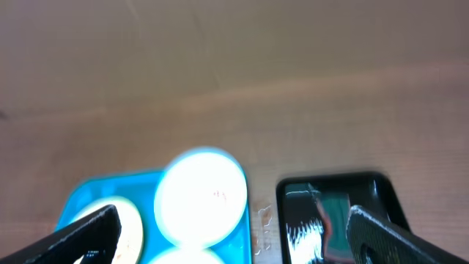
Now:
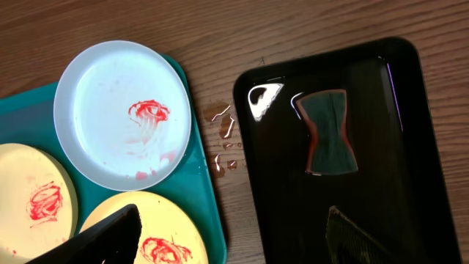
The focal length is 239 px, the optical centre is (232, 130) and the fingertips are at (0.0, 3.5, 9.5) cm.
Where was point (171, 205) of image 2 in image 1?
out of view
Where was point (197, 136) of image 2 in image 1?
[246, 219]
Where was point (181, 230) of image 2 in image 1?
out of view
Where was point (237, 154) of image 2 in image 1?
[272, 238]
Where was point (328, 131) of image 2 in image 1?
[338, 225]
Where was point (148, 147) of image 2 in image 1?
[212, 218]
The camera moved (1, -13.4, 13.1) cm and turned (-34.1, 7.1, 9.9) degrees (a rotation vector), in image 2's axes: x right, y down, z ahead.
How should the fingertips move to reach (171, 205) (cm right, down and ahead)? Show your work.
Same point in image 1: out of view, so can't triangulate
Estimated depth ≈ 29.7 cm
Right of the camera = (x − centre x) × depth / focal length = (171 − 232) × 29.7 / 239 = -7.6 cm
Down from the camera = (y − centre y) × depth / focal length = (205 − 130) × 29.7 / 239 = 9.3 cm
Offset = (right, down, depth) − fingertips = (-7.6, 9.3, 29.7) − (0.0, 3.5, 9.5) = (-7.6, 5.8, 20.2) cm
Between the fingers? no
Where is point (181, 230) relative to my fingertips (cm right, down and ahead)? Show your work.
Same point in image 1: out of view, so can't triangulate
Estimated depth ≈ 29.9 cm
Right of the camera = (x − centre x) × depth / focal length = (181 − 232) × 29.9 / 239 = -6.4 cm
Down from the camera = (y − centre y) × depth / focal length = (230 − 130) × 29.9 / 239 = 12.5 cm
Offset = (right, down, depth) − fingertips = (-6.4, 12.5, 29.9) − (0.0, 3.5, 9.5) = (-6.4, 9.0, 20.4) cm
Between the fingers? no
